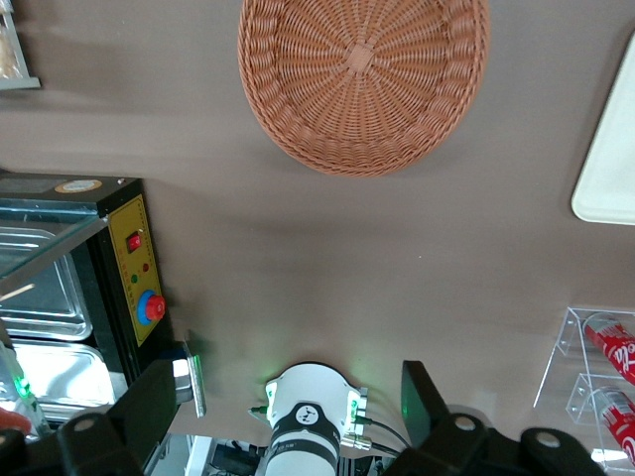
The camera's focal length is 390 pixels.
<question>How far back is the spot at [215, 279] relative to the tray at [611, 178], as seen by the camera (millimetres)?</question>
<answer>140</answer>
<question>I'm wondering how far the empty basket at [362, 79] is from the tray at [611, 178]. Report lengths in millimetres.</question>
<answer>372</answer>
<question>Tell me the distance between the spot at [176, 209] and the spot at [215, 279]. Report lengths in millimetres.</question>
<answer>137</answer>
